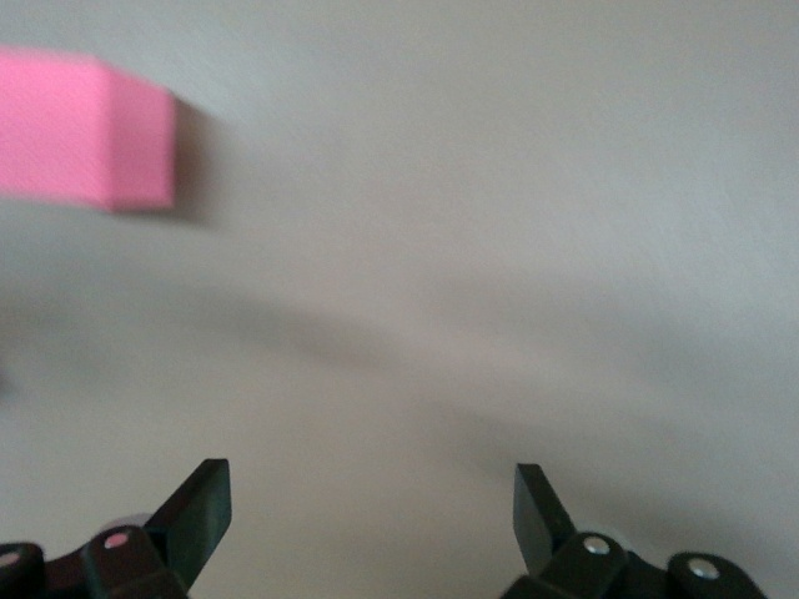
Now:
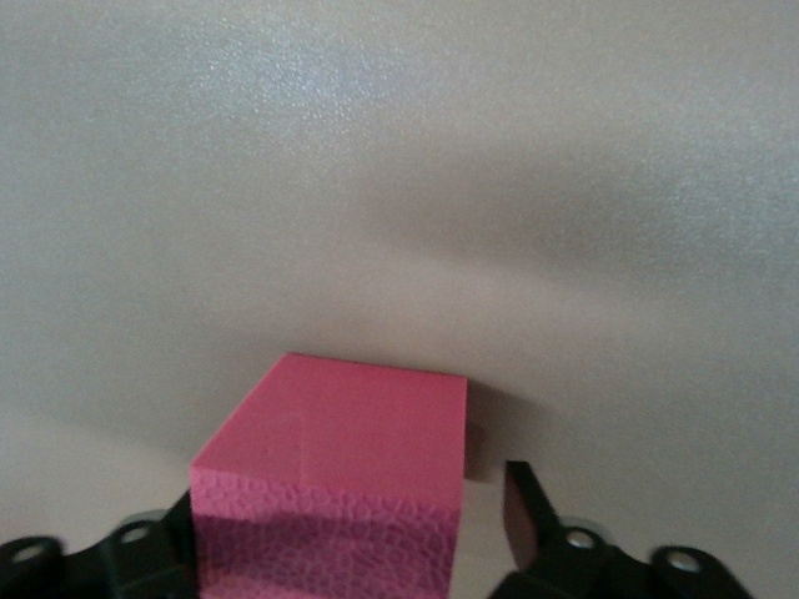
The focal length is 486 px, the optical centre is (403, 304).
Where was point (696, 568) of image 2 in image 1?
on the gripper
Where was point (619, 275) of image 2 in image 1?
[253, 22]
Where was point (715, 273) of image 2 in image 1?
[300, 23]
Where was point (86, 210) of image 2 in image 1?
out of view
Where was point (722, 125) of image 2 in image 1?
out of view
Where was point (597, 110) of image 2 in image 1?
out of view
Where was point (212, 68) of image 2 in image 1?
out of view
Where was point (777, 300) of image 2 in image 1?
[332, 40]
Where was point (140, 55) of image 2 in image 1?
out of view
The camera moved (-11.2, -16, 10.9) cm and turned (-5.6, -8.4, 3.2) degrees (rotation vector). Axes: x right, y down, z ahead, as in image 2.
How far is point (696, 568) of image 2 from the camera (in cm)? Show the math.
Same point in image 1: it moves with the camera, so can't triangulate
Depth by eye ≈ 9.4 cm
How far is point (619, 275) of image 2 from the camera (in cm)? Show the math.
Same point in image 1: (253, 22)
Lens distortion: small
Corrected for the turn = (253, 22) rotated by (5.6, 8.4, -3.2) degrees = (304, -26)
Parallax in x = 304 - 619 = -315 px
Pixels from centre = 304 - 403 = -99 px
Depth = (focal length × move right - pixels from centre × move ahead) / parallax = (486 × (-11.2) - (-99) × 10.9) / (-315) = (-5443.2 - (-1079.1)) / (-315) = -4364.1 / (-315) = 13.9 cm
